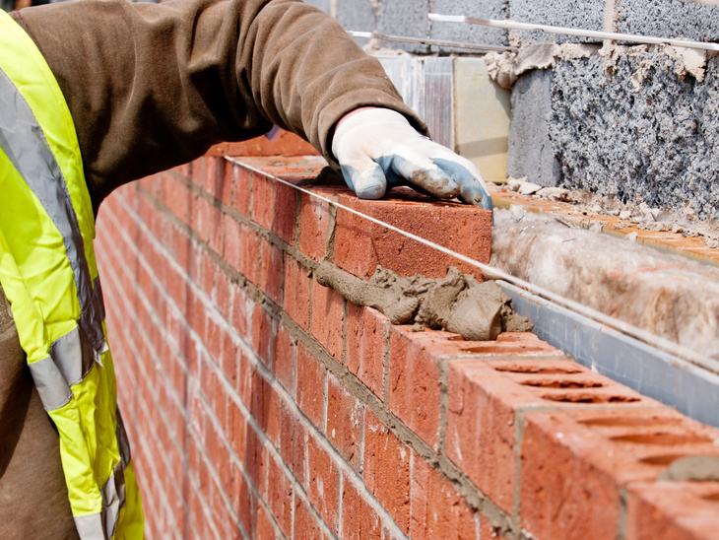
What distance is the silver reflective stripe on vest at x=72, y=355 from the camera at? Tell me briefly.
104.2 centimetres or so.
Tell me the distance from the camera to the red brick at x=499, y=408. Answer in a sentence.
The camera is 76.3 centimetres from the red brick at x=499, y=408.
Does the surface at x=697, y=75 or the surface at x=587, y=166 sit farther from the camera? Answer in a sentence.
The surface at x=587, y=166 is more distant.
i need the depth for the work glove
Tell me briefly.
97.5 centimetres, roughly.
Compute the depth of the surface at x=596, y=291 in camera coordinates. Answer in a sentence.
That's 87.7 centimetres.
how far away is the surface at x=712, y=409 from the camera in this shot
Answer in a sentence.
It's about 73.9 centimetres away.
